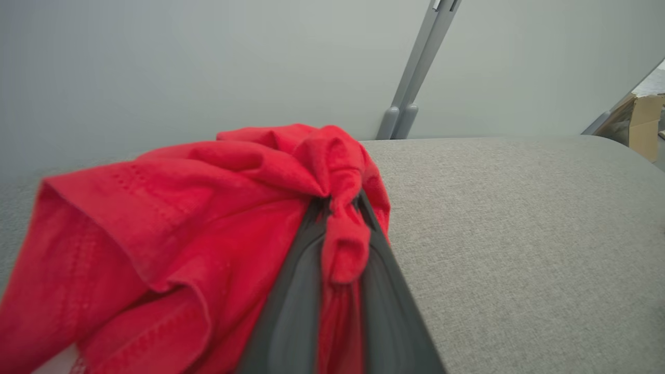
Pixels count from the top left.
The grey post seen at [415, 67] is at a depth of 52.5 centimeters.
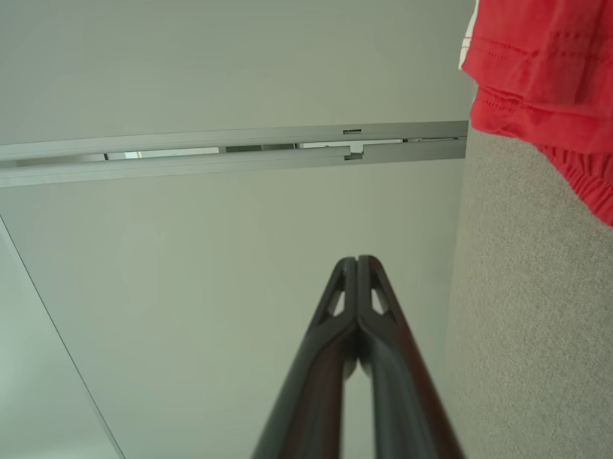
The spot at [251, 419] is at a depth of 96.6 centimeters.
